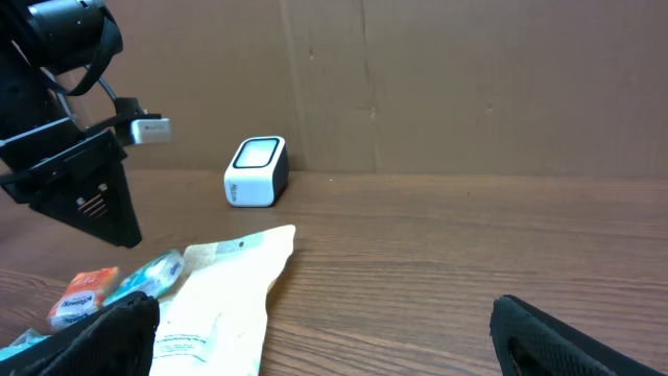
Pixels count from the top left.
depth of the point at x=120, y=23
Give it in mm. A rough figure will do.
=> ~733 mm
Tell me how far into the scene the point at x=521, y=295 sits, measured from the camera. Give it in mm. A rough figure will do.
=> ~331 mm
Which would the camera see as farther away: the point at x=320, y=323 or the point at x=136, y=54?
=> The point at x=136, y=54
what is distance of the point at x=331, y=229 to the camera
Give it in mm. A rough figure will do.
=> ~486 mm
distance from the point at x=331, y=229 to the point at x=120, y=23? Give it in mm. A rough figure will do.
=> ~668 mm
Kindly provide the distance between the point at x=142, y=252 and the point at x=521, y=295. Give it in mm. A rough figure will do.
=> ~493 mm
What's the distance from my viewpoint to the point at x=76, y=107? Give it in mm. A rough figure will do.
=> ~939 mm
